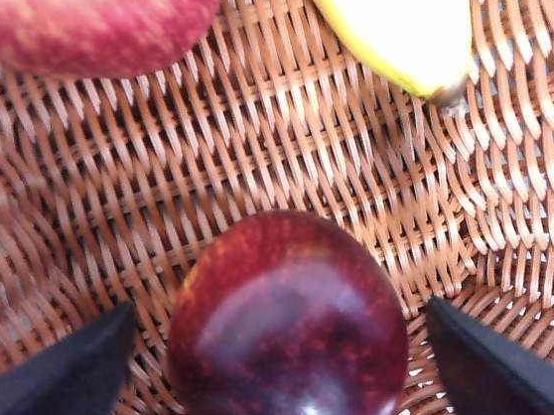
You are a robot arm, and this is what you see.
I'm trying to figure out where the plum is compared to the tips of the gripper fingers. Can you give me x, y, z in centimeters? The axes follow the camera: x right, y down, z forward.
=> (0.0, -0.3, -2.7)
